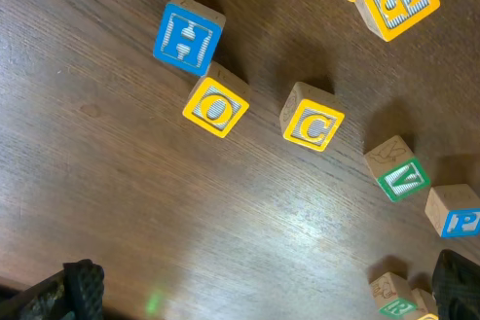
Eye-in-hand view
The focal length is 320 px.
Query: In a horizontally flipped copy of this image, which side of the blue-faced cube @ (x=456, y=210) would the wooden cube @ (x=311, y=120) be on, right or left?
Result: right
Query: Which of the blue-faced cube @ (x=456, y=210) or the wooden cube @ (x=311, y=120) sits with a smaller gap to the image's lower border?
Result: the blue-faced cube
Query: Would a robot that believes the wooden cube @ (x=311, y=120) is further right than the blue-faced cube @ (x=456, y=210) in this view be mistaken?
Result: yes
